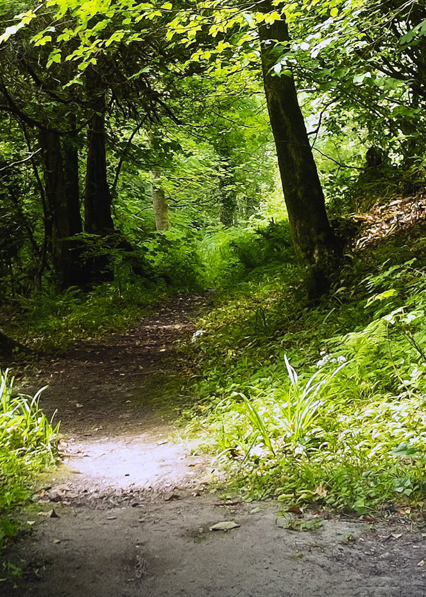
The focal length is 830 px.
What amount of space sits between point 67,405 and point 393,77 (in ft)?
18.2

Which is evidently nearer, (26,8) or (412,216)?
(26,8)

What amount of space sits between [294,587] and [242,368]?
5.44 metres

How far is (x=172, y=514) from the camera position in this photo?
214 inches

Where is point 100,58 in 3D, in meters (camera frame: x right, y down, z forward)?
(-1.55, -3.29, 11.25)

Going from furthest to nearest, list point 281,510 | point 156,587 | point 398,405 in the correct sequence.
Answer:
point 398,405 > point 281,510 > point 156,587

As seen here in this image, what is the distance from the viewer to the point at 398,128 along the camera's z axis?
1127 cm

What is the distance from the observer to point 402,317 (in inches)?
327

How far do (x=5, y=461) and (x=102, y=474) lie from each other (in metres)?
0.75

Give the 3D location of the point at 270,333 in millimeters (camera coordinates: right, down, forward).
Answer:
(735, 451, 10706)

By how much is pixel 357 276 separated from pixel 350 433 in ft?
15.3

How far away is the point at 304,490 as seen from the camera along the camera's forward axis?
550 centimetres

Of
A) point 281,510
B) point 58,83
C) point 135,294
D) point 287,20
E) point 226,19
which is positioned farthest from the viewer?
point 135,294

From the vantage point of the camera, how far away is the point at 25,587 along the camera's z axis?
13.8 feet

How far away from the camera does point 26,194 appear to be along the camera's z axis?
15286mm

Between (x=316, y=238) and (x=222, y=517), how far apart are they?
629cm

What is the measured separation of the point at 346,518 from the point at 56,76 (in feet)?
26.8

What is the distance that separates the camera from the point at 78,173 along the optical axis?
16.1 meters

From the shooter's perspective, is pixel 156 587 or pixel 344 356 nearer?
pixel 156 587

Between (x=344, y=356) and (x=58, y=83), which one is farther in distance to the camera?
(x=58, y=83)

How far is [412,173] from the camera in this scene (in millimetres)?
12045

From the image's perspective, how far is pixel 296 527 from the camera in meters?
4.99

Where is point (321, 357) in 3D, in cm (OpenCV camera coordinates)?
(112, 61, 862)
